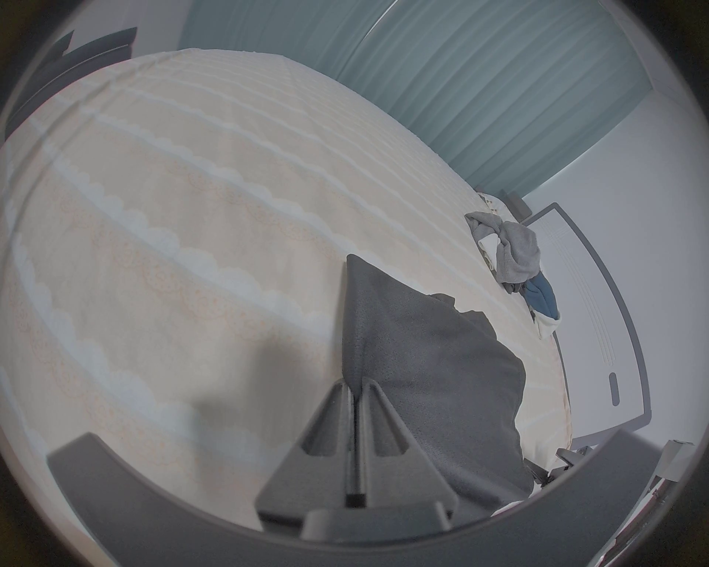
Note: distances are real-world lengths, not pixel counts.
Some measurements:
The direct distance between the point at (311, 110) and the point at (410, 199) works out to 25.2 cm.
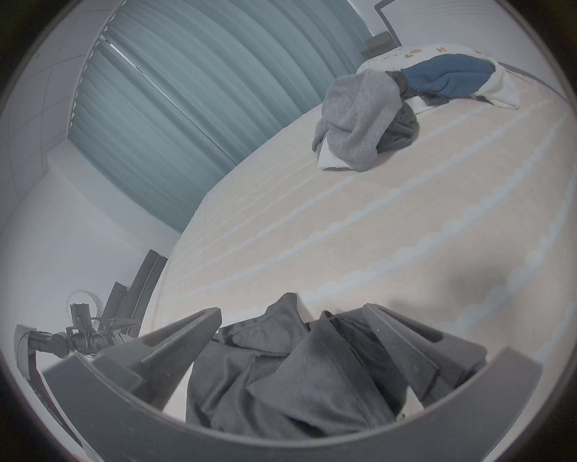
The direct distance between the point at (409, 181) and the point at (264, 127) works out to 138.8 cm.
